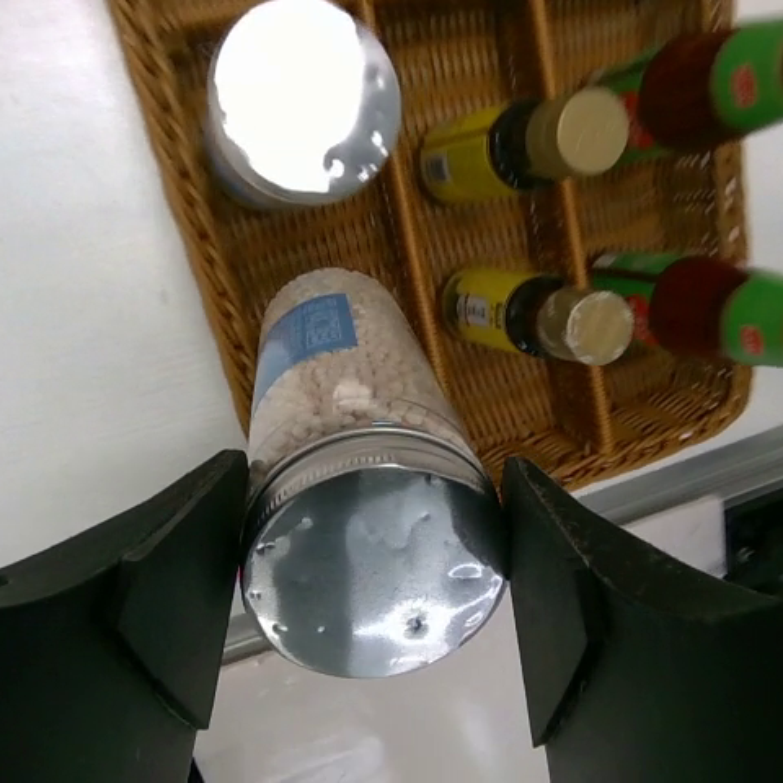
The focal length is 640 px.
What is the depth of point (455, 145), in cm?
29.5
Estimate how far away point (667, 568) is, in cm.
8.1
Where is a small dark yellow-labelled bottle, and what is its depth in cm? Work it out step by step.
Pixel: (503, 150)
Endpoints: (513, 104), (534, 188)
Span in the image = sqrt((534 - 513)^2 + (188 - 104)^2) = 87 px
Physical span ≈ 3.4 cm
Depth = focal length * physical span / span in the image = 640 * 3.4 / 87 = 25.0 cm
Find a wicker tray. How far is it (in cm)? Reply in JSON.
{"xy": [586, 423], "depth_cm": 37.8}
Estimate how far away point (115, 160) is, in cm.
32.3
